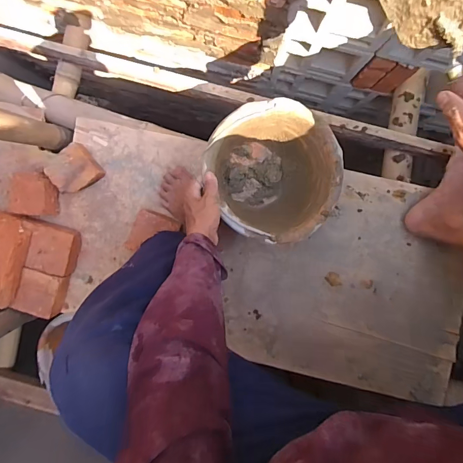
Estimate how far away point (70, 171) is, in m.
0.804
